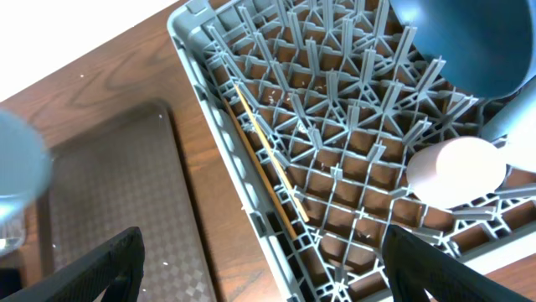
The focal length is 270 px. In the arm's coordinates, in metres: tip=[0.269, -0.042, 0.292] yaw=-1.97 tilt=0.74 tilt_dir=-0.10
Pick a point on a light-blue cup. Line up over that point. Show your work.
Light-blue cup: pixel (25, 158)
Spot straight below the gripper: (322, 231)
Offset right in the picture ≈ -0.251 m
Offset up in the picture ≈ 0.065 m
Picture right, in the arm's axes = (cos(yaw), sin(yaw)) = (cos(-1.97), sin(-1.97)) = (-0.389, -0.921)
Picture up, in the arm's axes = (-sin(yaw), cos(yaw)) = (0.921, -0.389)
Move = offset right × picture right + offset up × picture up = -0.251 × (-0.389, -0.921) + 0.065 × (0.921, -0.389) = (0.158, 0.206) m
New position = tip + move = (0.269, -0.042) + (0.158, 0.206) = (0.427, 0.164) m
Distance to move = √(0.158² + 0.206²) = 0.260 m
Lined up already (within 0.02 m)? 0.260 ≥ 0.02, so no
